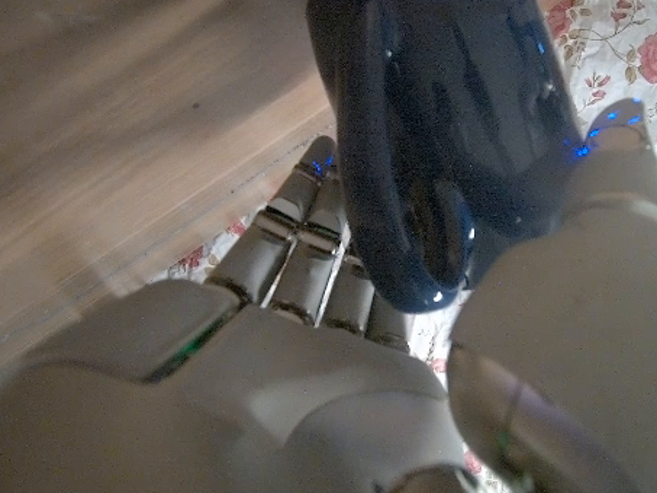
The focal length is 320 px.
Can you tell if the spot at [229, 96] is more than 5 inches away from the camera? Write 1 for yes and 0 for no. 1
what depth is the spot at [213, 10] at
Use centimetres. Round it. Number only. 11
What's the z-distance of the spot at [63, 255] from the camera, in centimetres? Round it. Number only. 24
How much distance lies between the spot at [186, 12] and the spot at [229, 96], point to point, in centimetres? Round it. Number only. 6
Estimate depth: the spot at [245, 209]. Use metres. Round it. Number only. 0.56
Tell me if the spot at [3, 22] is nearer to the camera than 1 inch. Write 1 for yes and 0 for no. 0
